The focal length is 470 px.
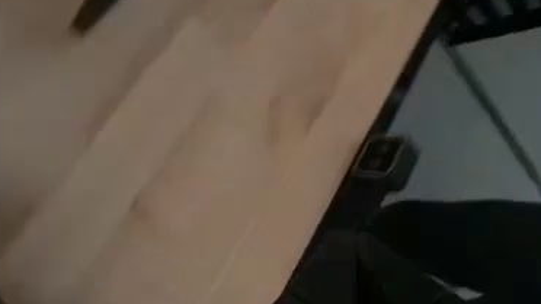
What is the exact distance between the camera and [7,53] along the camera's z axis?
305mm

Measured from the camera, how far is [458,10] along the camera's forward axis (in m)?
0.549

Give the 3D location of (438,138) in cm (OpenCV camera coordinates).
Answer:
(56.9, -4.4, 155.6)

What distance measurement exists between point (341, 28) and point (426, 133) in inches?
45.78

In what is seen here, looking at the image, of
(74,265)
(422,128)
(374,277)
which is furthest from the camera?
(422,128)

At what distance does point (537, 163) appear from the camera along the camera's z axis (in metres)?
1.907

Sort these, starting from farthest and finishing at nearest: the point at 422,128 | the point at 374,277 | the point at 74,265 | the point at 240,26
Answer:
the point at 422,128 > the point at 240,26 > the point at 74,265 > the point at 374,277

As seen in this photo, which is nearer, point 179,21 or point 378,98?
point 179,21

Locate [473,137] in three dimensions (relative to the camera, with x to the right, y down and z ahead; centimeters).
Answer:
(74.1, -5.3, 166.7)

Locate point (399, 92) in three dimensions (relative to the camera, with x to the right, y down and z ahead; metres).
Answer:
(0.137, -0.063, 0.493)

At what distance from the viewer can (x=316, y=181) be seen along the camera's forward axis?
43.1 centimetres

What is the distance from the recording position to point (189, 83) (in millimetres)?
369

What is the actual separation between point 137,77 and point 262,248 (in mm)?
168

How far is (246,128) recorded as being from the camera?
1.291 feet

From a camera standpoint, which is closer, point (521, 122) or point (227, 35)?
point (227, 35)

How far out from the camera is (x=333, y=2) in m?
0.447

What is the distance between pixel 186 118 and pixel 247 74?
0.066 metres

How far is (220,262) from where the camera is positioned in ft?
1.233

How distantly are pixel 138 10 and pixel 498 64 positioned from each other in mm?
1739

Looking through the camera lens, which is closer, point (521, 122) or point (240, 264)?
point (240, 264)

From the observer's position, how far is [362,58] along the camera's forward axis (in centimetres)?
46.5

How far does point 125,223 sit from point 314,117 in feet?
0.621

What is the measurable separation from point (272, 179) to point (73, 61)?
176 mm
